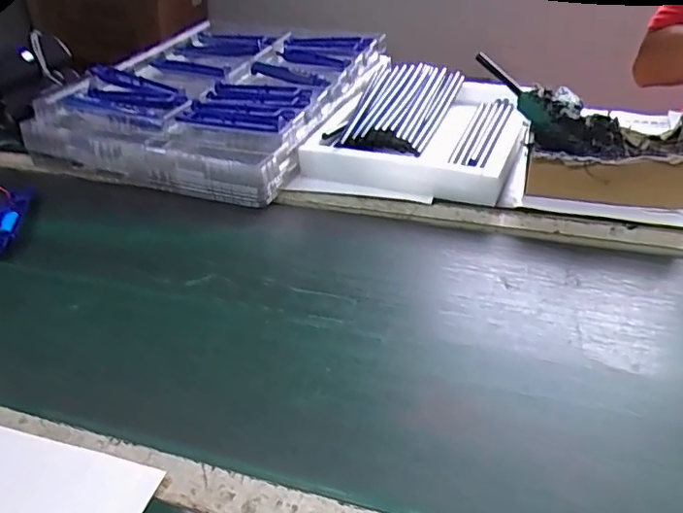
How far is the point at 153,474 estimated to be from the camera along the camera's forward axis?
1.402 ft

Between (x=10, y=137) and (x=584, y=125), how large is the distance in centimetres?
102.0

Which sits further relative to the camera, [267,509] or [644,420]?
[644,420]

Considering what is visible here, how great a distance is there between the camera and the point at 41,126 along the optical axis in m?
0.939

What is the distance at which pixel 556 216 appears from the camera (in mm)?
730

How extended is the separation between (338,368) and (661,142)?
626 mm

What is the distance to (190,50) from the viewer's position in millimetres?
1205

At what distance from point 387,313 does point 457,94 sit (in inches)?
22.04

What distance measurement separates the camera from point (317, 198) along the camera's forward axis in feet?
2.596

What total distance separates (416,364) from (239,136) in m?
0.461

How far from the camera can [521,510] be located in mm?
410

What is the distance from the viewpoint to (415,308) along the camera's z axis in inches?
23.64

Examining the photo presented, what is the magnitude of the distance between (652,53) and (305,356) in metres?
0.947

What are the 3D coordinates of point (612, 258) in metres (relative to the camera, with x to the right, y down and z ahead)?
(0.317, 0.003, 0.663)

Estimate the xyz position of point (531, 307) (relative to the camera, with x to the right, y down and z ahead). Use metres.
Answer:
(0.199, 0.053, 0.595)

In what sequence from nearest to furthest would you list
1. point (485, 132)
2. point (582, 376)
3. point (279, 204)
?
point (582, 376)
point (279, 204)
point (485, 132)

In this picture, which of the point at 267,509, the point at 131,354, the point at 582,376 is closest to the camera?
the point at 267,509

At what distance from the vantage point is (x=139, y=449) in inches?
17.85

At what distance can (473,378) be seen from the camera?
0.515 metres

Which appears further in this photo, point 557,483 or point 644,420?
point 644,420

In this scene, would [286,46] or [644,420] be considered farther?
[286,46]

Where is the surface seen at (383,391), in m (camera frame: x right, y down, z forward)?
(0.037, 0.117, 0.495)

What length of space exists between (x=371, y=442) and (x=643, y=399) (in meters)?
0.241
